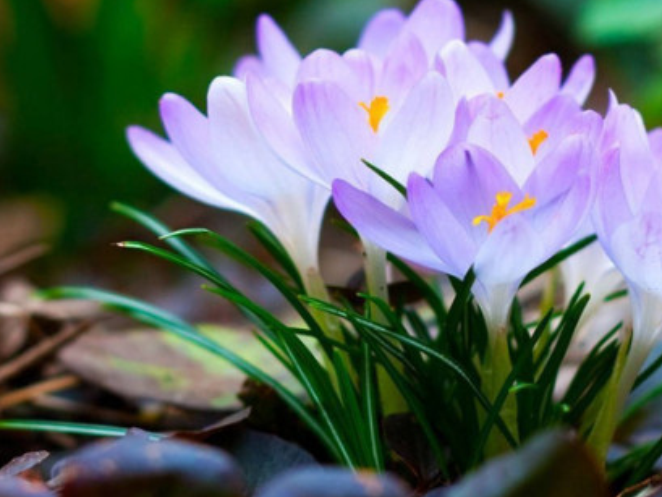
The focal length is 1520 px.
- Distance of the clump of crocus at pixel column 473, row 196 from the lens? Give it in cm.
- 26.2 centimeters
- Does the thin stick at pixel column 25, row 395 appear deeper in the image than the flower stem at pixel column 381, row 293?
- Yes
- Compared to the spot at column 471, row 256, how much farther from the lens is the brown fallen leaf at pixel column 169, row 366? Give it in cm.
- 10.3 centimeters
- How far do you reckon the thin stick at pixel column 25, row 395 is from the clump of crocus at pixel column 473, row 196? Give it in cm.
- 15.4 centimeters
